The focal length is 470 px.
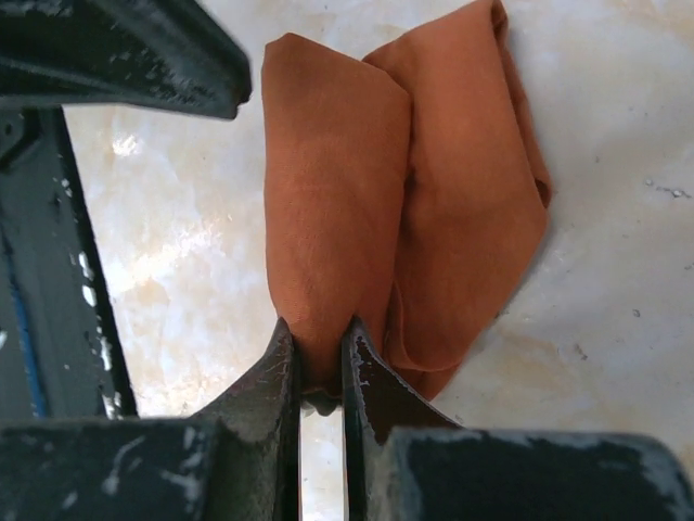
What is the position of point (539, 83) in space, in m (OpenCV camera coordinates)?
(0.058, -0.053, 0.142)

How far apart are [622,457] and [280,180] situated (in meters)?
0.114

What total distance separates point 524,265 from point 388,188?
4.6cm

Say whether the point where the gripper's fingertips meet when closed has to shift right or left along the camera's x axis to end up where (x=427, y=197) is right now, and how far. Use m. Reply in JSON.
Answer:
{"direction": "right", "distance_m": 0.031}

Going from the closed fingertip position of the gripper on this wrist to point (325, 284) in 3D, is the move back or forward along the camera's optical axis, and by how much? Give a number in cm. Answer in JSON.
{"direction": "back", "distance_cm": 2.2}

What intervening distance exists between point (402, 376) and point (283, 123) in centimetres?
8.5

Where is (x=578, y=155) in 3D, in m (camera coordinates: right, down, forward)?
(0.067, -0.030, 0.136)

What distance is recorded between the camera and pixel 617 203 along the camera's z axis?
0.431 feet

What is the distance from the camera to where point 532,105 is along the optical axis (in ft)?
0.467

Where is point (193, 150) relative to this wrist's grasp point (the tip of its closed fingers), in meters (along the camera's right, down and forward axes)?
(-0.063, -0.071, 0.059)

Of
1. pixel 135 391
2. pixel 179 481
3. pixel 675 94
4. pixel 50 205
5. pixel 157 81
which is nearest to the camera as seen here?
pixel 179 481

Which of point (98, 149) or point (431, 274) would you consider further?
point (98, 149)

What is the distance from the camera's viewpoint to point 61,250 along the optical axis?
250 millimetres

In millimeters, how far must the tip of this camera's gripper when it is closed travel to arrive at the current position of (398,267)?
29

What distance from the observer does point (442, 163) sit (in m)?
0.141

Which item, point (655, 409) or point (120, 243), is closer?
point (655, 409)

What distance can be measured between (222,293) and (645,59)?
6.59 inches

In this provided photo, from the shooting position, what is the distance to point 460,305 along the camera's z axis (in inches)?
5.67

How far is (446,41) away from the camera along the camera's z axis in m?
0.140

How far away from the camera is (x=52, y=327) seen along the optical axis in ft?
0.827

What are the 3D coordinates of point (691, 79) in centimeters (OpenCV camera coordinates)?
(9.1, -4.8, 12.4)

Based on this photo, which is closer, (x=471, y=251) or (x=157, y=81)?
(x=157, y=81)

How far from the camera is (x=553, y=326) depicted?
0.455 feet

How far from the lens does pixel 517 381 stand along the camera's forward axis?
0.143 meters

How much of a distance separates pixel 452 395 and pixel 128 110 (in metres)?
0.201

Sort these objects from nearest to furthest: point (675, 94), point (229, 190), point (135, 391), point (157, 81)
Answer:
1. point (157, 81)
2. point (675, 94)
3. point (229, 190)
4. point (135, 391)

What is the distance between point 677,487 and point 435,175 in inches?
4.68
